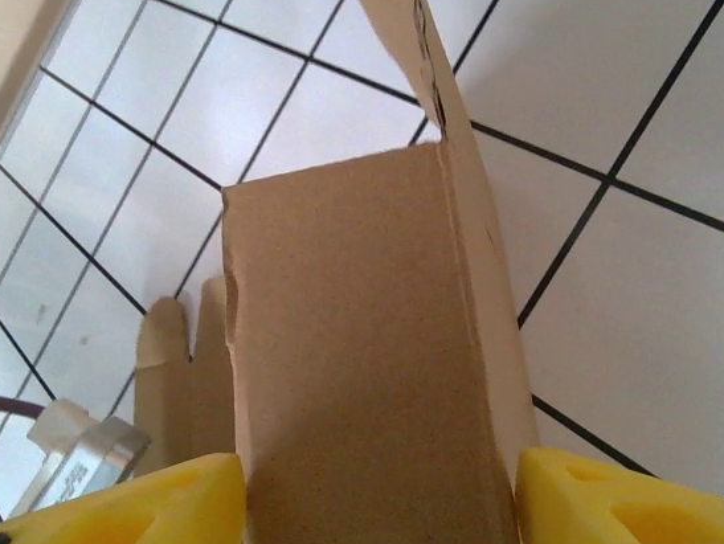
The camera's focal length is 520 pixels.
Between the point at [80, 346] and the point at [478, 364], which is further from where the shot was taken?
The point at [80, 346].
Find the depth of the point at [420, 396]. Roughly is fine. Say it as you would aloud.
Nine centimetres.
How far apart are the point at [80, 346] and the point at [327, 499] in real space, point to point? Roughly is fine. Say it as you would aloud.
Thirty-six centimetres.
Estimate the distance between the camera and the point at [635, 495]. Roughly is fine. Say it as you would aloud.
Seven centimetres.
Can you measure the point at [420, 396] to the point at [635, 495]? Roughly is fine. Say it as you would aloud.
Three centimetres.
what is distance of the point at [359, 365] to the camera
Roughly is fine. Say it as you would aloud.
Nine centimetres.
